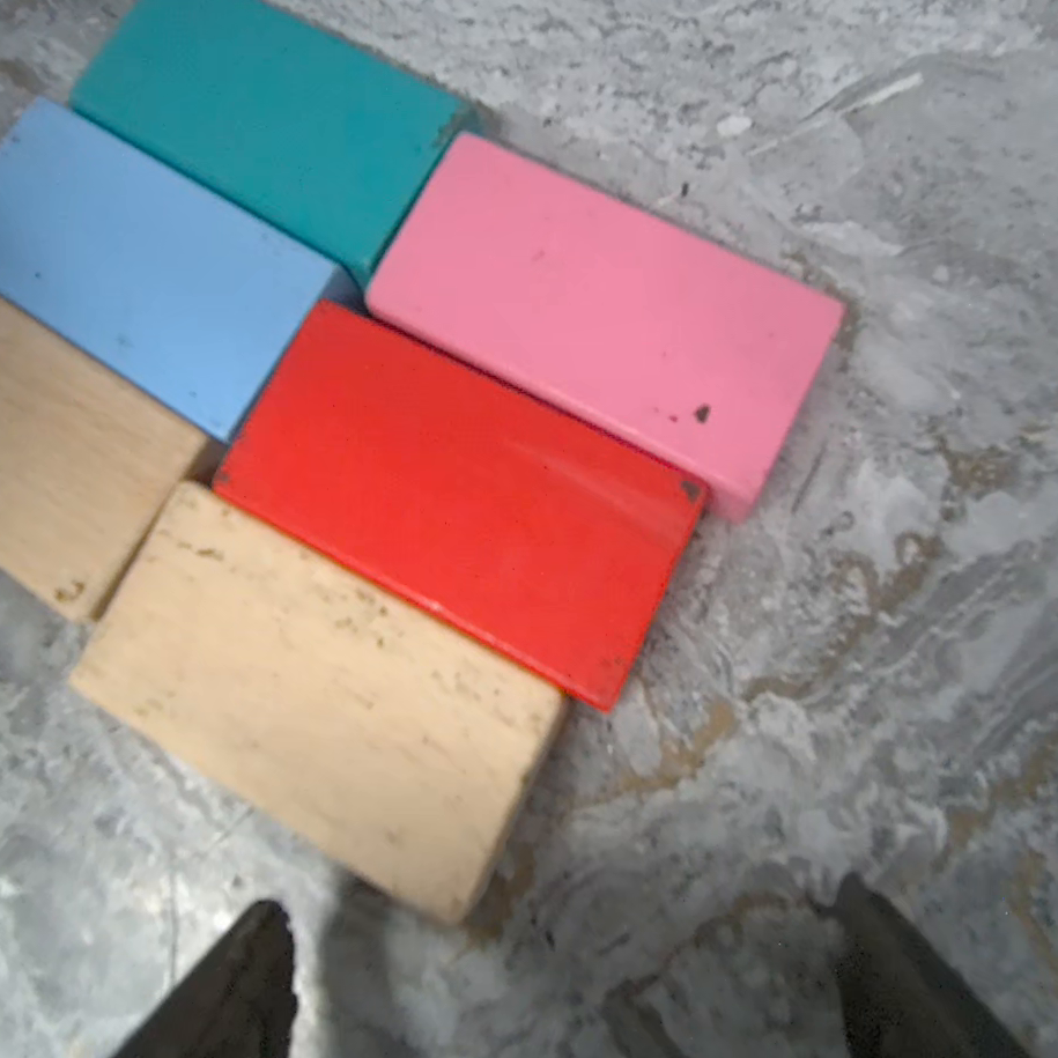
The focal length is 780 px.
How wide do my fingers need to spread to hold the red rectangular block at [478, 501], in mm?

It's about 29 mm across.

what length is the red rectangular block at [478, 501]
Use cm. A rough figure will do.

close to 6 cm

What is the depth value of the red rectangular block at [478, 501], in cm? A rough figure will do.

Approximately 10 cm.

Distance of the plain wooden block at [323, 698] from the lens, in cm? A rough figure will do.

Roughly 10 cm.

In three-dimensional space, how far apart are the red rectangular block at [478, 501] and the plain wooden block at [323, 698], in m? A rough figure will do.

approx 0.03 m

